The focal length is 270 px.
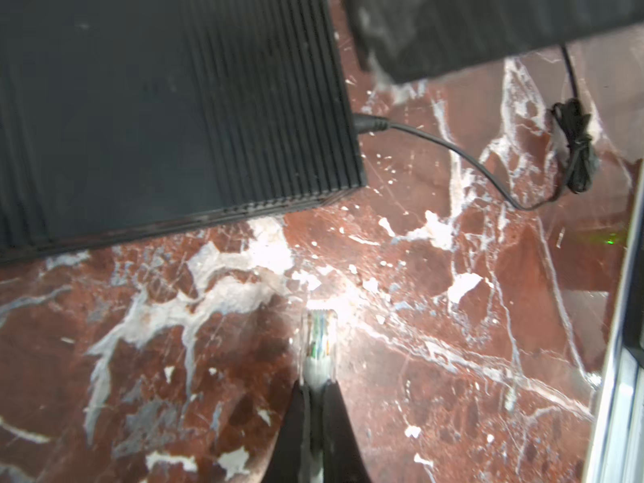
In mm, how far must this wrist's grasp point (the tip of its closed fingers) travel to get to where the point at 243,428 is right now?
30

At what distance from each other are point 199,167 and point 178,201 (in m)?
0.011

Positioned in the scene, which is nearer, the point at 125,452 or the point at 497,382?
the point at 125,452

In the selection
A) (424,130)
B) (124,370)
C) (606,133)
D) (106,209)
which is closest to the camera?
(106,209)

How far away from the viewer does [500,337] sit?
0.161m

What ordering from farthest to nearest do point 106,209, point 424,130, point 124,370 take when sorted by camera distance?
point 424,130, point 124,370, point 106,209

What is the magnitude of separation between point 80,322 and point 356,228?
10.4cm

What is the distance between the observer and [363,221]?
12.8 centimetres

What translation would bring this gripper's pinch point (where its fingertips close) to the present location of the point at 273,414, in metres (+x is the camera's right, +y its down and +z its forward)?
(-0.016, 0.011, 0.009)

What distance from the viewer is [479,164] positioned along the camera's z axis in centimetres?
16.7

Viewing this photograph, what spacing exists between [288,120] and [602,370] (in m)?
0.278

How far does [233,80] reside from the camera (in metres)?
0.081

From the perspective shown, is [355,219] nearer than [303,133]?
No

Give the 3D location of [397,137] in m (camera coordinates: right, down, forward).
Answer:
(0.039, -0.050, 0.142)

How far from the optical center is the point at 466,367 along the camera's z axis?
0.483 feet

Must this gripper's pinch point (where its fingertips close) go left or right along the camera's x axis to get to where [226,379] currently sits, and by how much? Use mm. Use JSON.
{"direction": "left", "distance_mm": 32}

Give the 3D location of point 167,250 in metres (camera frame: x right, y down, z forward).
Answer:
(-0.054, 0.003, 0.093)

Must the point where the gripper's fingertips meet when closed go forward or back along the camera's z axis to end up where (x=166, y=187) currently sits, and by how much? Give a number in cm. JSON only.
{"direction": "back", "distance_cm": 2.3}

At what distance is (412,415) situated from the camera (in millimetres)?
130

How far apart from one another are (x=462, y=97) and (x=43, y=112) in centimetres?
19.1

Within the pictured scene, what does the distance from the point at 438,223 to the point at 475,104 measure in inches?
3.21

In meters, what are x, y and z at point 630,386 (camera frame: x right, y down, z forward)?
(0.243, 0.107, 0.217)

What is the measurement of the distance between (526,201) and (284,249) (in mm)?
171

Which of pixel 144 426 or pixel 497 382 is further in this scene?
pixel 497 382

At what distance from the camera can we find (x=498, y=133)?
0.178 metres

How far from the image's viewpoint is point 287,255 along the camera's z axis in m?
0.111

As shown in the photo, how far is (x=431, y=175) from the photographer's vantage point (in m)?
0.149
